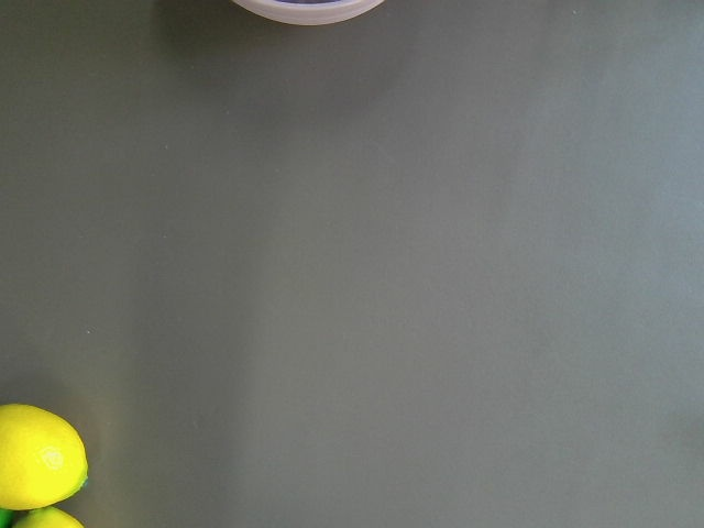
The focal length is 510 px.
**Question:** Say whether point (9, 396) is located less than 50 cm from the camera that shot this.
**Answer:** yep

**Question:** Length of the straight line joining point (295, 310) and point (118, 23)? Use cm. Use a full sentence.
**Answer:** In the real scene, point (295, 310) and point (118, 23) are separated by 26.0 cm, point to point.

**Question:** For this image, determine the depth of point (639, 241). Use cm. Use a full sentence.
**Answer:** In this image, the depth of point (639, 241) is roughly 41.8 cm.

**Question:** Depth of point (118, 23) from the viewer? Use cm. Use a full sentence.
**Answer:** Point (118, 23) appears at a camera distance of 39.0 cm.

**Question:** what is distance between point (9, 396) and point (446, 273)
Use cm. Use a full sentence.
**Answer:** Measured in 3D, the distance from point (9, 396) to point (446, 273) is 35.8 cm.

**Question:** Based on this photo, what's the distance between point (639, 241) and point (416, 294)? Use cm. Use a full sentence.
**Answer:** The vector from point (639, 241) to point (416, 294) has a length of 19.0 cm.

